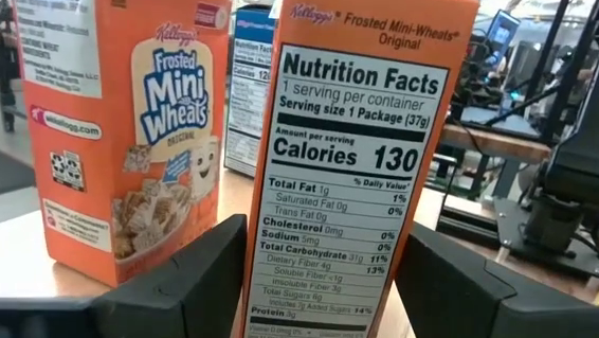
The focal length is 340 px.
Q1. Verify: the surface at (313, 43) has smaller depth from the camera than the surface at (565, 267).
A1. Yes.

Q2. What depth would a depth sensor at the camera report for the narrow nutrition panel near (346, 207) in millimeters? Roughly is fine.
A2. 83 mm.

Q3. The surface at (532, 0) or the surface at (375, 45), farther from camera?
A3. The surface at (532, 0).

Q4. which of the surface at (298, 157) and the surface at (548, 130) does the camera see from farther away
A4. The surface at (548, 130).

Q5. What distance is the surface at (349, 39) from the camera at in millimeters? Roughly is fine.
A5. 69 mm.

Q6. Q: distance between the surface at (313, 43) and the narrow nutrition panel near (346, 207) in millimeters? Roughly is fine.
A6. 38 mm.

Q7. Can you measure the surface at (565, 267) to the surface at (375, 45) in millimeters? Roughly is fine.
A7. 551 mm.

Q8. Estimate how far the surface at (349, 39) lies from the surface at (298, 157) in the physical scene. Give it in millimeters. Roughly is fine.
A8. 27 mm.

